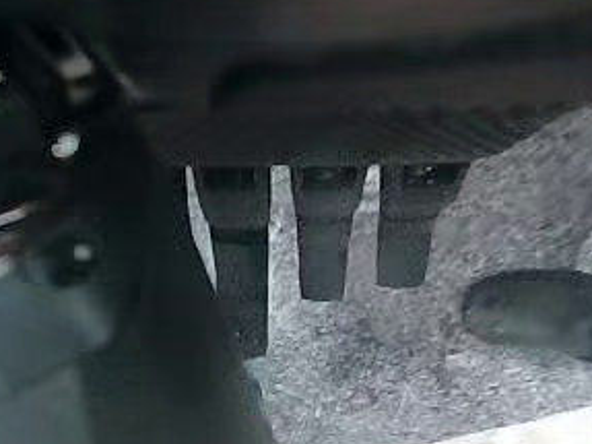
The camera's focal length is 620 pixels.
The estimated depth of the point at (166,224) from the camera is 6.0 cm.
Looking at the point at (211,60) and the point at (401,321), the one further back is the point at (401,321).
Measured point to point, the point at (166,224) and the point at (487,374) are 60.8 cm apart.
